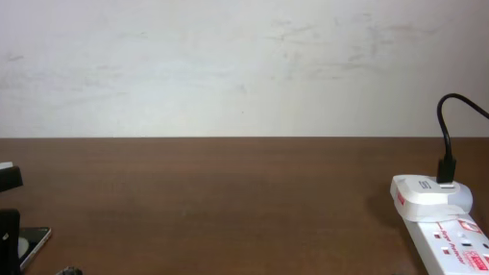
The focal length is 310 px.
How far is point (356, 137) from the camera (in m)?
0.601
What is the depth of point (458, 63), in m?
0.521
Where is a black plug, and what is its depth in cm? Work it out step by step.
Location: (446, 171)
Edge pixels: (444, 183), (448, 157)
Apparent span = √((448 − 444)² + (183 − 157)²) = 26 px
Actual span ≈ 2.8 cm
Distance from the camera = focal length × actual span / apparent span = 310 × 2.8 / 26 = 33.4 cm
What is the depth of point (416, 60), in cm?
52.7
